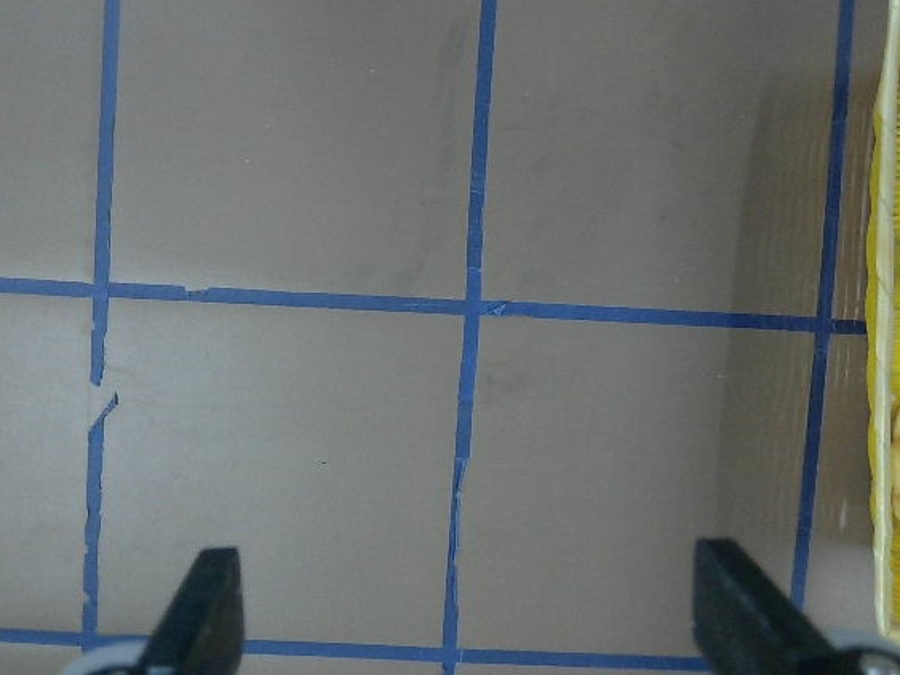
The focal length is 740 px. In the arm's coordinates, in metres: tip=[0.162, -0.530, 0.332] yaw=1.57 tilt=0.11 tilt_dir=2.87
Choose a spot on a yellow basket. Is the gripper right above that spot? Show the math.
Yellow basket: pixel (892, 178)
Spot straight below the gripper: (416, 382)
Offset right in the picture ≈ 0.275 m
Offset up in the picture ≈ 0.119 m
Picture right, in the arm's axes = (cos(yaw), sin(yaw)) = (cos(1.57), sin(1.57)) = (0.001, 1.000)
Picture up, in the arm's axes = (-sin(yaw), cos(yaw)) = (-1.000, 0.001)
Move = offset right × picture right + offset up × picture up = 0.275 × (0.001, 1.000) + 0.119 × (-1.000, 0.001) = (-0.119, 0.275) m
Goal = tip + move = (0.162, -0.530) + (-0.119, 0.275) = (0.043, -0.255) m
Length of the move = √((-0.119)² + 0.275²) = 0.300 m
Lined up (within 0.02 m)? 0.300 ≥ 0.02, so no
